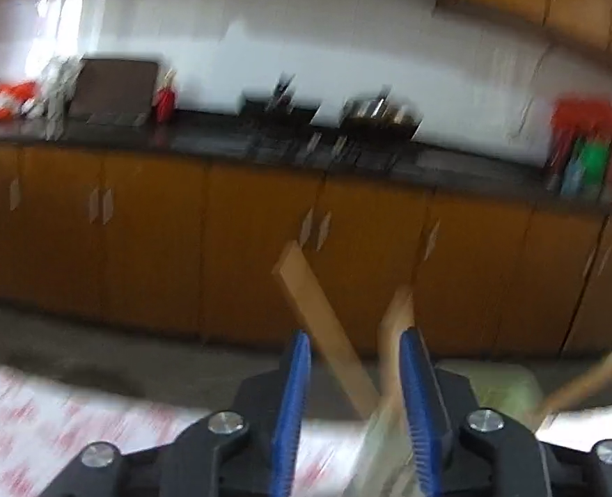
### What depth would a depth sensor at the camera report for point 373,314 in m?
1.57m

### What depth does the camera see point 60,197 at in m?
1.38m

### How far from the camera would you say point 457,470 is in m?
0.07m

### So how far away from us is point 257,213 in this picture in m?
1.43m

